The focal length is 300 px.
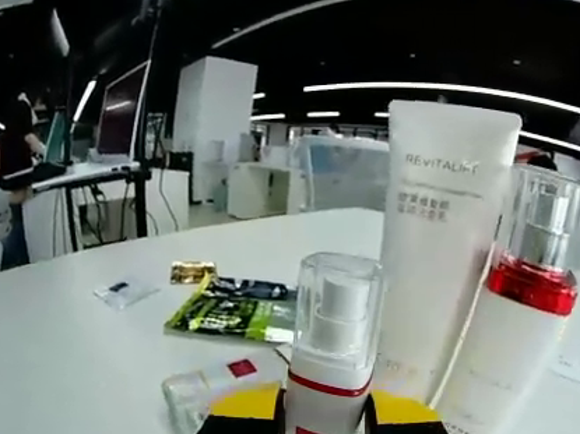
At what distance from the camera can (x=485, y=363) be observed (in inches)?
3.26

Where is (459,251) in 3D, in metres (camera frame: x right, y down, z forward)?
(0.066, 0.012, 0.102)

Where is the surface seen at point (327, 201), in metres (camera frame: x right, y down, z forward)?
(0.149, -0.062, 1.169)

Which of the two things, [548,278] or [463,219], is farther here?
[463,219]

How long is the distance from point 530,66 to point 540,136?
104.81 inches

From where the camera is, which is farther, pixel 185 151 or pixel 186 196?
pixel 185 151

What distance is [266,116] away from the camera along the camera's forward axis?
5787 mm

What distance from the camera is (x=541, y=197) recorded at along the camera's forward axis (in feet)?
0.253

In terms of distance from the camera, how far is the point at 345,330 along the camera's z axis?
8.2cm

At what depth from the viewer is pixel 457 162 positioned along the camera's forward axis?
103mm

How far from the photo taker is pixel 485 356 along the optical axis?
0.083 m

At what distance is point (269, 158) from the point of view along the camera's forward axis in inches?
137.45

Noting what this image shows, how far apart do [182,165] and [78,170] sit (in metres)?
4.177

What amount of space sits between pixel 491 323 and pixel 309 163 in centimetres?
108.4

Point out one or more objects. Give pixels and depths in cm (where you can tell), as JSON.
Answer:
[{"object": "little clear bottle", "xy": [208, 388]}, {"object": "taller pump bottle", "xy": [524, 311], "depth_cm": 7.3}, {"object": "tall white tube", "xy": [443, 242], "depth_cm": 10.5}, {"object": "small clear-capped pump bottle", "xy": [326, 374]}, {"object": "white table", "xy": [24, 381]}, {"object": "green packet", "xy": [231, 309], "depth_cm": 28.2}]

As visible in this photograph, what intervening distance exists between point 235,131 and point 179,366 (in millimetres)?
4810

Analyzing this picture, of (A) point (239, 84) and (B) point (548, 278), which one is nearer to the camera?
(B) point (548, 278)

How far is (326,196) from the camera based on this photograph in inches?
45.81
